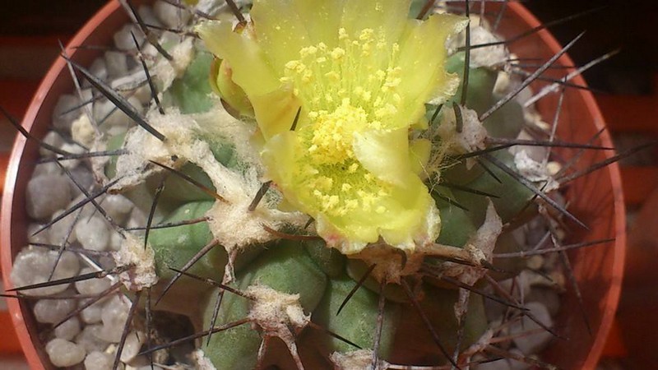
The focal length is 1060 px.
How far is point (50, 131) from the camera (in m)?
0.172
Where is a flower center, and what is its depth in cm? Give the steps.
Pixel: (348, 79)
Edges: (281, 77), (400, 80)
Span in pixels = √((400 - 281)² + (80 - 77)²) = 119 px
True span ≈ 1.4 cm
Depth = focal length × true span / span in pixels = 1060 × 1.4 / 119 = 12.5 cm
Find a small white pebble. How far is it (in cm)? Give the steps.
Pixel: (41, 270)
Edges: (11, 273), (79, 266)
Span in pixels = √((79 - 11)² + (273 - 266)²) = 68 px
True span ≈ 1.0 cm
Depth = focal length × true span / span in pixels = 1060 × 1.0 / 68 = 15.6 cm
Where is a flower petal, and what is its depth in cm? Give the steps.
Pixel: (427, 62)
Edges: (413, 121), (437, 14)
Span in pixels = √((437 - 413)² + (121 - 14)²) = 110 px
True span ≈ 1.2 cm
Depth = focal length × true span / span in pixels = 1060 × 1.2 / 110 = 11.6 cm
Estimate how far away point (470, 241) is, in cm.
13.1
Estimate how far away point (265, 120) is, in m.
0.113
